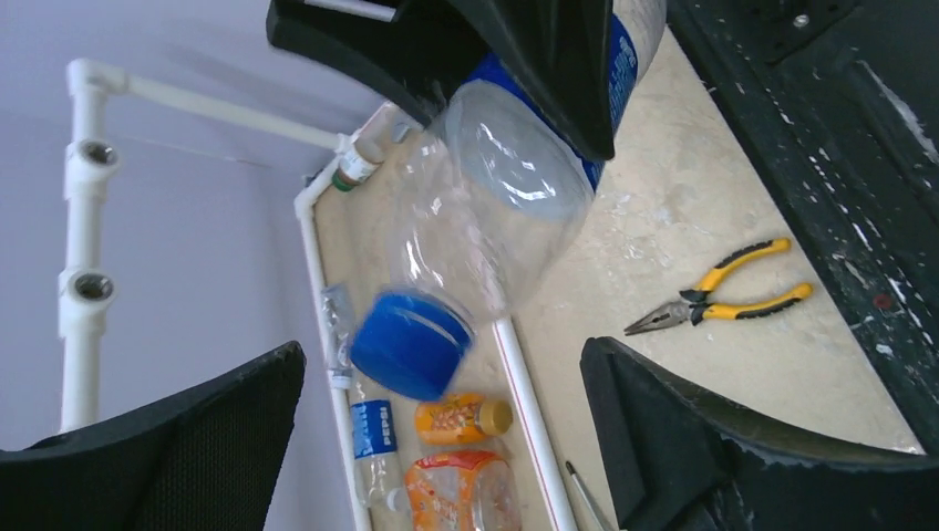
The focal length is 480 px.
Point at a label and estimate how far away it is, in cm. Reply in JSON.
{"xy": [373, 423], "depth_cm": 69.0}
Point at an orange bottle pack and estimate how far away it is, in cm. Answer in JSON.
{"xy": [457, 481], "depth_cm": 54.4}
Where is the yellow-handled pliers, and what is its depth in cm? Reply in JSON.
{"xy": [689, 309], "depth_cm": 43.4}
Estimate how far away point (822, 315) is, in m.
0.374
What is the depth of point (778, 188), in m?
0.402
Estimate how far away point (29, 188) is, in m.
0.647
